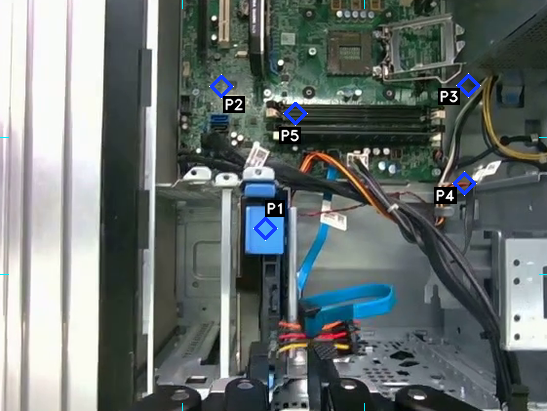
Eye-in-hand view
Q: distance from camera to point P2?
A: ~36.0 centimetres
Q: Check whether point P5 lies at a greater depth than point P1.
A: yes
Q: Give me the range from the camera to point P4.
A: ~32.9 centimetres
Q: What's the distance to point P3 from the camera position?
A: ~37.3 centimetres
